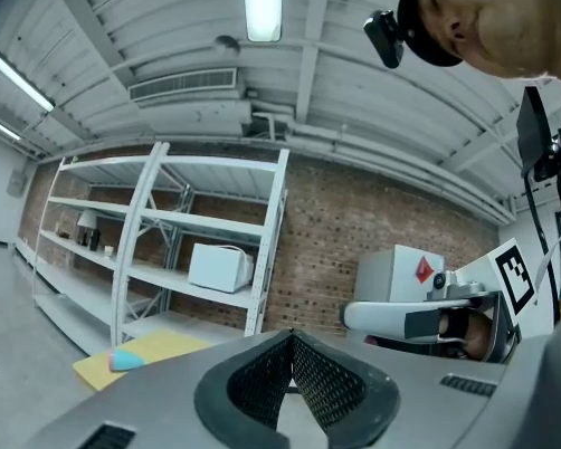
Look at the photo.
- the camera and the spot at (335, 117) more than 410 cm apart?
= no
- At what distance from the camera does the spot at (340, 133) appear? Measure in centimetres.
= 147.1
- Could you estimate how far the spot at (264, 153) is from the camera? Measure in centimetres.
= 190.4
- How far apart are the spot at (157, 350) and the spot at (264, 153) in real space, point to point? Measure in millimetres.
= 1972
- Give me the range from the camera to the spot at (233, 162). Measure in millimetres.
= 1108
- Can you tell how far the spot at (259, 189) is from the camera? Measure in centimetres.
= 147.3
